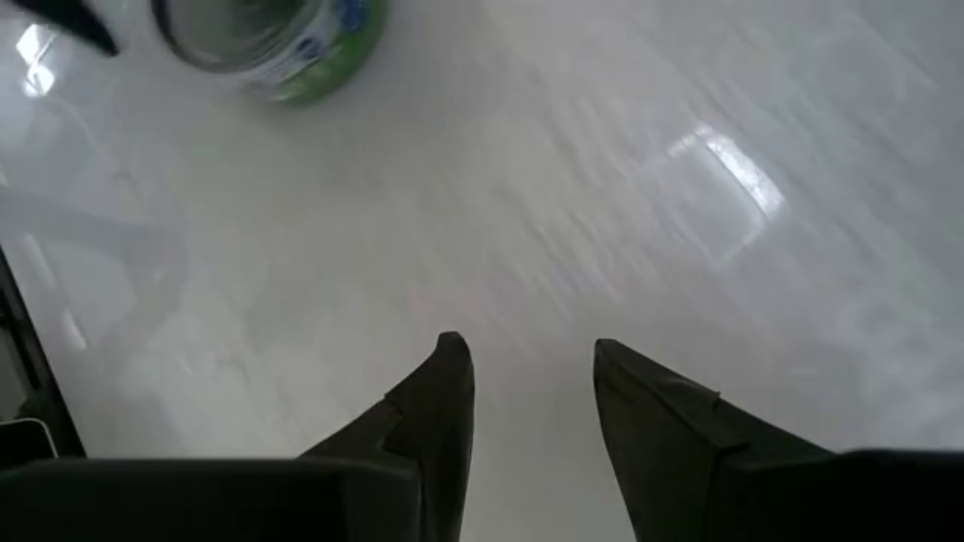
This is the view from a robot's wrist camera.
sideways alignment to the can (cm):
8.7 to the left
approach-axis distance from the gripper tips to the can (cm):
10.0
